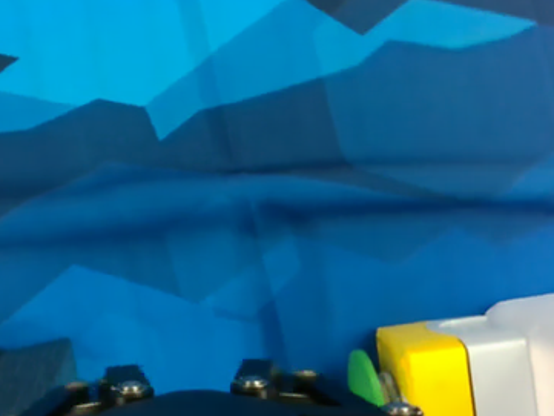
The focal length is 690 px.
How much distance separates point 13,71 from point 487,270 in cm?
33.0

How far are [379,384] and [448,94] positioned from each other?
0.188 m

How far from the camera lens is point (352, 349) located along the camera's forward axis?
459 mm

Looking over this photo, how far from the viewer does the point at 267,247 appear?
449mm

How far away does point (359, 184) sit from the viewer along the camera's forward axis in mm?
434

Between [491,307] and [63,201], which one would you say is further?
[491,307]

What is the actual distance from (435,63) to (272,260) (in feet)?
0.539

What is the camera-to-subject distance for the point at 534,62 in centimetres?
46.8

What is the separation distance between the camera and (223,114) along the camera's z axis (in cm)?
44.2

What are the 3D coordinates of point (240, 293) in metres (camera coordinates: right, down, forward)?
(-0.024, 0.055, 0.448)

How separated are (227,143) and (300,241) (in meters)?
0.079

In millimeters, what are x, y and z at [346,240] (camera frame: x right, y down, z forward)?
(44, 21, 455)

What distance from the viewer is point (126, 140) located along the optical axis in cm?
43.5

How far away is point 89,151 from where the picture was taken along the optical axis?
17.01 inches

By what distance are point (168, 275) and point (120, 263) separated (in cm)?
3.2

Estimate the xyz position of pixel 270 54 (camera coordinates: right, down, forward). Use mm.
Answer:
(-4, -99, 445)

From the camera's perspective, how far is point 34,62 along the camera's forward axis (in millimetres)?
426

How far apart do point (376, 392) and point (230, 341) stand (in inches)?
3.92

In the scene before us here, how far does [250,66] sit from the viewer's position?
444 millimetres

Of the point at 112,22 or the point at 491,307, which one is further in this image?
the point at 491,307
